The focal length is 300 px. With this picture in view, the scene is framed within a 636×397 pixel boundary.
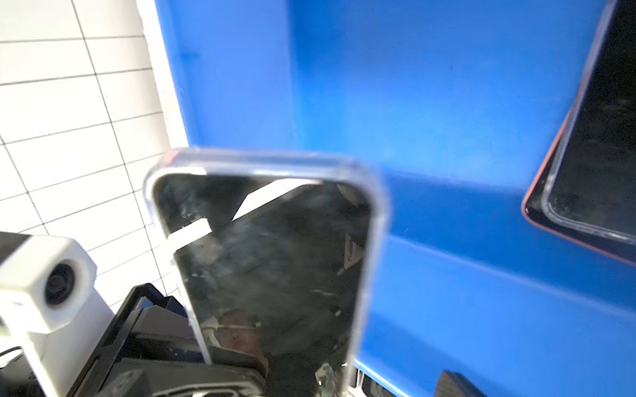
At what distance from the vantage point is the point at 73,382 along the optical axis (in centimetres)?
13.4

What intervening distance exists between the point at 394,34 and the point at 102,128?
0.59m

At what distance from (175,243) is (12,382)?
152 mm

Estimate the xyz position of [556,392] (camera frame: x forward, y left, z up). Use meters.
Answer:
(0.168, -0.129, -0.099)

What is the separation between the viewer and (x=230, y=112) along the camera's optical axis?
11.63 inches

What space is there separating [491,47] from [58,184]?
2.268 feet

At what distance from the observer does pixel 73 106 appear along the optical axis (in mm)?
532

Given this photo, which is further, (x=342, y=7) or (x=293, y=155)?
(x=342, y=7)

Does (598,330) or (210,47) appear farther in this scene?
(210,47)

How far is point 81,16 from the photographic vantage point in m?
0.52

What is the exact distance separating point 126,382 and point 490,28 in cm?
25.6

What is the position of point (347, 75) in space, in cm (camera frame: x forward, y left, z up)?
(28.8, -2.6, 10.5)

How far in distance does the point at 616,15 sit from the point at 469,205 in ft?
0.41

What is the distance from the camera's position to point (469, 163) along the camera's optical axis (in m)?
0.24

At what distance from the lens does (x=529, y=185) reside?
0.712 ft

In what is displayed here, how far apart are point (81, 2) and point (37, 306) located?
0.62 metres

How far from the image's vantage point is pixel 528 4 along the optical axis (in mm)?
193

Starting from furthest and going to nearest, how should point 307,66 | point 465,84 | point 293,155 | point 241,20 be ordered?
1. point 307,66
2. point 241,20
3. point 465,84
4. point 293,155

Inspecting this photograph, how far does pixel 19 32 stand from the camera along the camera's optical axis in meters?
0.46

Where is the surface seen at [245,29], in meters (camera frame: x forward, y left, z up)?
(0.285, 0.069, 0.146)

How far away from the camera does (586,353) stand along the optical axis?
182 millimetres

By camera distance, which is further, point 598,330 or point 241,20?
point 241,20

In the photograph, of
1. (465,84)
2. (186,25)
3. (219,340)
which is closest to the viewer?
(219,340)
